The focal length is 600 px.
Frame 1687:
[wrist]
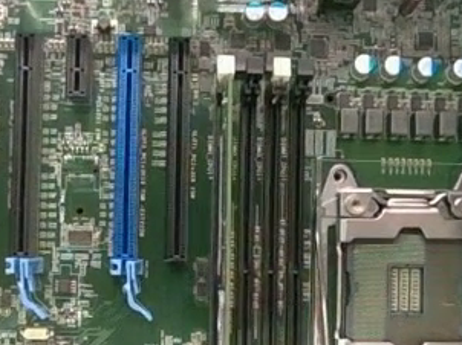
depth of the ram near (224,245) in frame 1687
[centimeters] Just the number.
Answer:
24.4
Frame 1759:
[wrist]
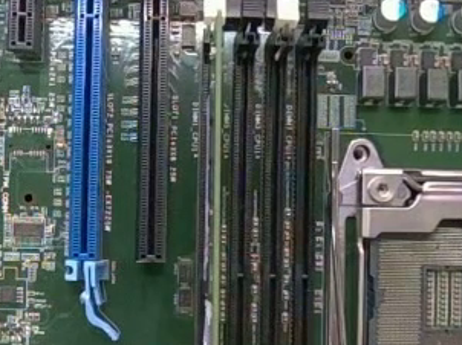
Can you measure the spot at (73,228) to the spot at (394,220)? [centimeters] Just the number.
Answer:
9.9
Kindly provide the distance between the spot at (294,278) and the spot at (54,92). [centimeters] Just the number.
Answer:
9.8
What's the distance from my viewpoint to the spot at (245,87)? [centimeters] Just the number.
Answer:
19.9
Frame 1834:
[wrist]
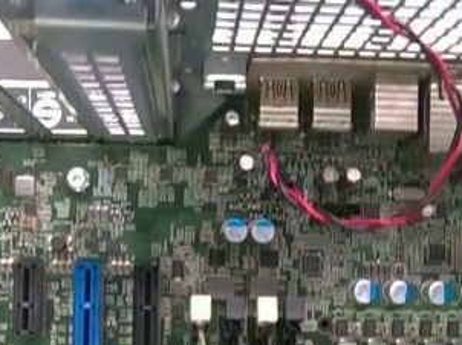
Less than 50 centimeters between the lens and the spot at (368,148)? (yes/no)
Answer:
yes
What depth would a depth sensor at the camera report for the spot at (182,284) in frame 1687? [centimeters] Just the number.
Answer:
24.4
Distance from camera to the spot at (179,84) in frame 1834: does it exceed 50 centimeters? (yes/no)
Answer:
no
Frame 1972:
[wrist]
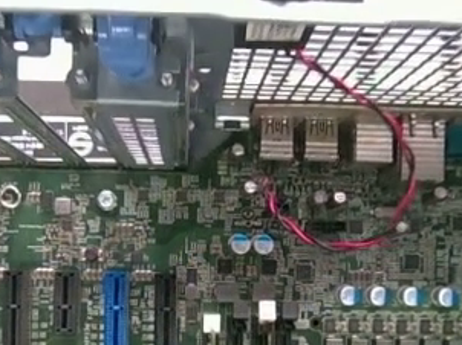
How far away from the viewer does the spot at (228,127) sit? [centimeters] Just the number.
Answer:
23.5
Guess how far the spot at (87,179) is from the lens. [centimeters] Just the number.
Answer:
25.2
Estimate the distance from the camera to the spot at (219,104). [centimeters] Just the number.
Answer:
22.8
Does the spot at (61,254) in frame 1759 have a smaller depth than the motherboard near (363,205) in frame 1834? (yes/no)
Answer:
yes
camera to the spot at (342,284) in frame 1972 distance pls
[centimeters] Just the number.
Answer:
25.3
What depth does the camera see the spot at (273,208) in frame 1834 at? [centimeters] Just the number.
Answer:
21.7
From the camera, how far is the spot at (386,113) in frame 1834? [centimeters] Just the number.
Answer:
19.5
